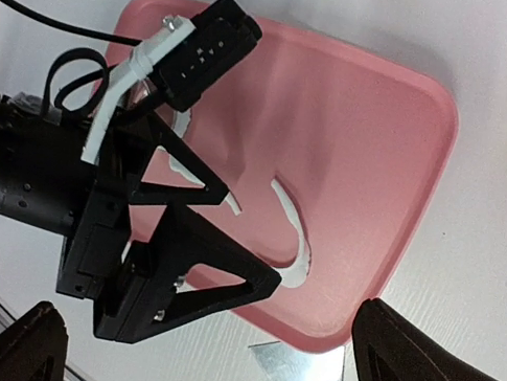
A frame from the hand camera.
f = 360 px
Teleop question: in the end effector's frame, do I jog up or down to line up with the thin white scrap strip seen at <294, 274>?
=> Shift down.
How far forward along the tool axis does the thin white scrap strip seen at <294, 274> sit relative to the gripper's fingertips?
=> Roughly 123 mm.
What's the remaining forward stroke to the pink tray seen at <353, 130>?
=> The pink tray is 160 mm ahead.
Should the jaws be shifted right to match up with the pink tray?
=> Yes.
